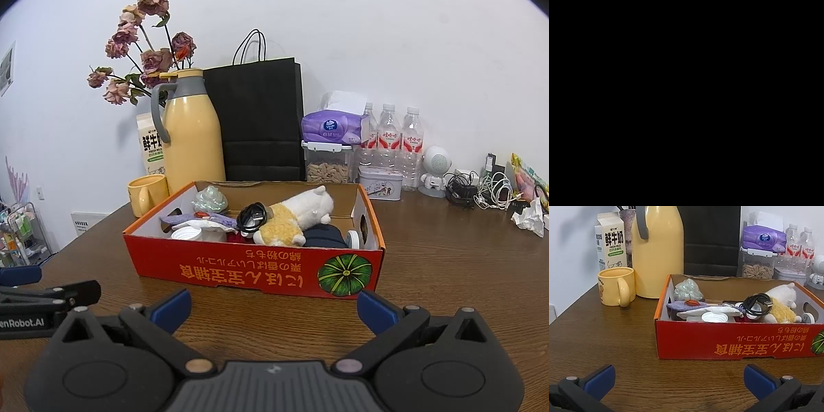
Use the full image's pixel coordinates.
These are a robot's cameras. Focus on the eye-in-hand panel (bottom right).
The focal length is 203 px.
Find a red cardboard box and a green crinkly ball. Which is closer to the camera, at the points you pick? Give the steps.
Red cardboard box: pixel (745, 342), depth: about 28.6 cm
Green crinkly ball: pixel (687, 290), depth: about 44.1 cm
Comparison: 28.6 < 44.1
Closer: red cardboard box
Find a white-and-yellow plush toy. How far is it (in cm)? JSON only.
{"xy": [780, 305], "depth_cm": 32.0}
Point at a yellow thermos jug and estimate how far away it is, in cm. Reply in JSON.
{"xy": [657, 244], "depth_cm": 45.8}
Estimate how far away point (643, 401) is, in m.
0.237
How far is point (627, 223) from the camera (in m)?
0.551
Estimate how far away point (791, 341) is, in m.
0.284
